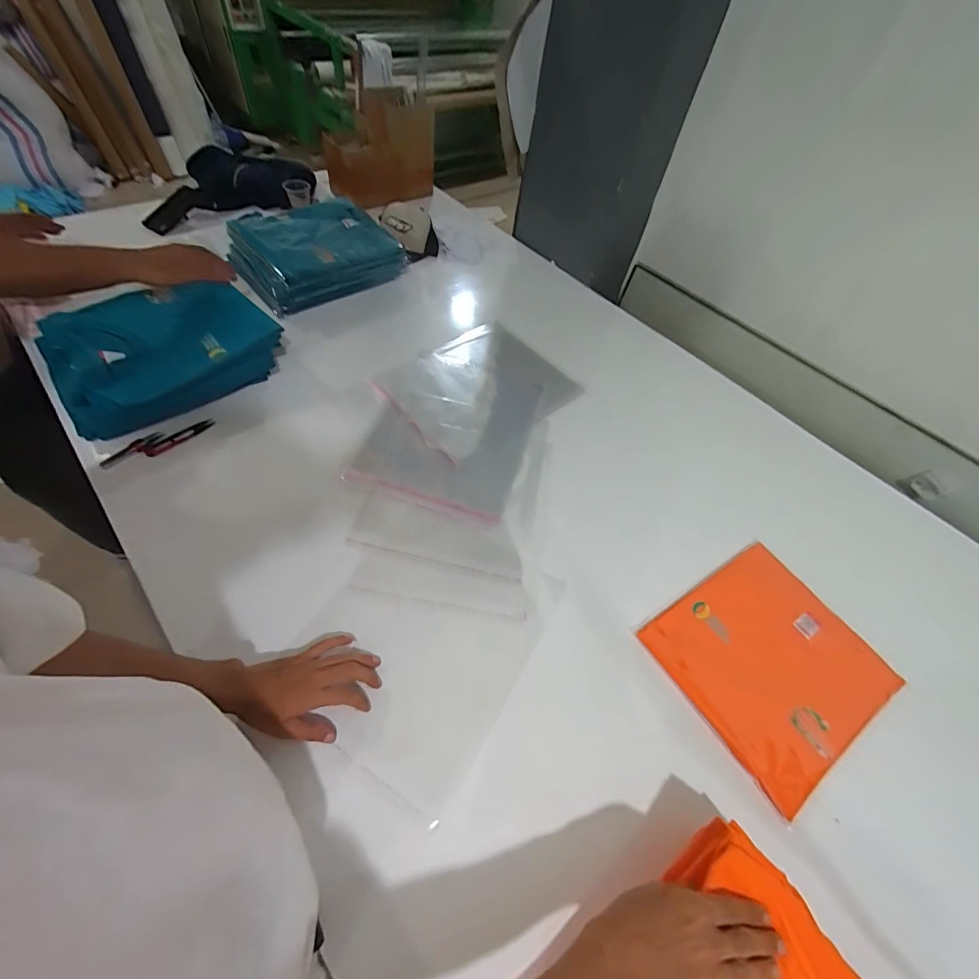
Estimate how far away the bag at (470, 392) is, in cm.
97.0
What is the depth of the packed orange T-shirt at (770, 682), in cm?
68.4
